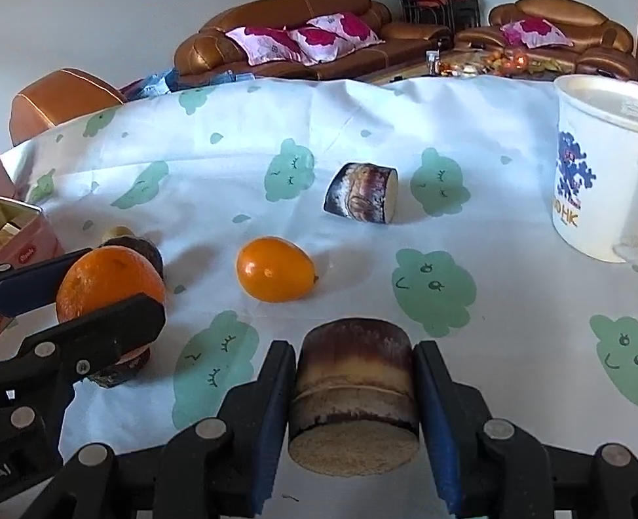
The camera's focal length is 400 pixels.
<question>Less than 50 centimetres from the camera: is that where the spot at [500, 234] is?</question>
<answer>yes</answer>
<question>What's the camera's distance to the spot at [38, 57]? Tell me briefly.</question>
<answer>The camera is 173.7 centimetres from the spot at [38, 57].</answer>
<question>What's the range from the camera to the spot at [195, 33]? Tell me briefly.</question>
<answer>Roughly 241.8 centimetres.</answer>
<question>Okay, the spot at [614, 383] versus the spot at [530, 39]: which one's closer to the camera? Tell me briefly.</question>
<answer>Looks like the spot at [614, 383].</answer>
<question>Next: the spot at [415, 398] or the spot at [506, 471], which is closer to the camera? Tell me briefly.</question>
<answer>the spot at [506, 471]</answer>
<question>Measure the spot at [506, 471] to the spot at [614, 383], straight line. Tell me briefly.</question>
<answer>Somewhere around 12.7 centimetres.</answer>
